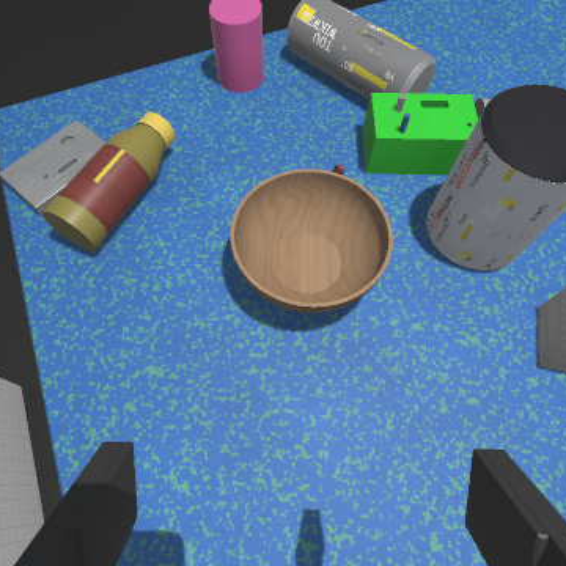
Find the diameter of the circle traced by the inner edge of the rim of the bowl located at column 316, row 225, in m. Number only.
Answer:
0.103
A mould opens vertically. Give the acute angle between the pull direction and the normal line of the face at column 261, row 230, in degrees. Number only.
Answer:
48
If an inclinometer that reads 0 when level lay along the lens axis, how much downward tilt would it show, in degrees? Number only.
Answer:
64
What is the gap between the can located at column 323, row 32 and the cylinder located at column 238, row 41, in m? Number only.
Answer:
0.026
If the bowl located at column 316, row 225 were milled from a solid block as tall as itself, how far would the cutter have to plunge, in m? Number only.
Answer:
0.042
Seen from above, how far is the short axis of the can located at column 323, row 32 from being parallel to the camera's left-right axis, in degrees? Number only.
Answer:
49
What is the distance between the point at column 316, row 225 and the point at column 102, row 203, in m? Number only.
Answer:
0.159
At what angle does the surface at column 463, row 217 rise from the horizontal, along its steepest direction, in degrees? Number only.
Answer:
90
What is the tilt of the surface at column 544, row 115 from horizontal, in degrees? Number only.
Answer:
0
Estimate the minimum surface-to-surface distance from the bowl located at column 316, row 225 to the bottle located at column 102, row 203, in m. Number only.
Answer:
0.087
